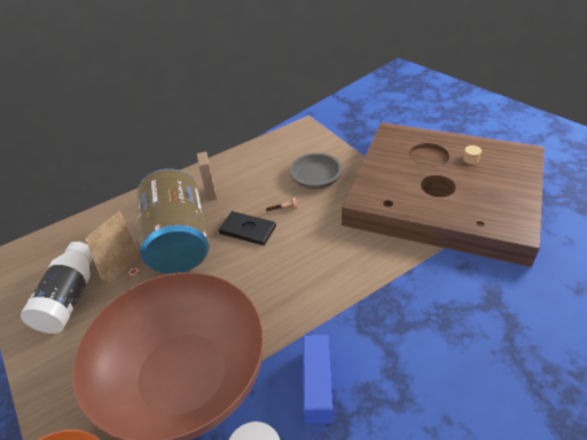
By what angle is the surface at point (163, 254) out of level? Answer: Approximately 90 degrees
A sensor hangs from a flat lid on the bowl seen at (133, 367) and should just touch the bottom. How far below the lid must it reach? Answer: Approximately 1.9 inches
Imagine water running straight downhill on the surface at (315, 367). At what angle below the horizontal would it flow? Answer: Approximately 0 degrees
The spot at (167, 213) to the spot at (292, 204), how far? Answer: Approximately 6.5 inches
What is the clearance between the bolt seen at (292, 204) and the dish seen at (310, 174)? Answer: Approximately 1.0 inches
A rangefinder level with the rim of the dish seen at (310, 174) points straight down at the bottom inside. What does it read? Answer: Approximately 0.4 inches
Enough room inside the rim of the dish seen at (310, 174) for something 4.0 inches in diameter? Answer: No
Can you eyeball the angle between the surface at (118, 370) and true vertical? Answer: Approximately 57 degrees
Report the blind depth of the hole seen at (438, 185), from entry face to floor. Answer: Approximately 0.9 inches
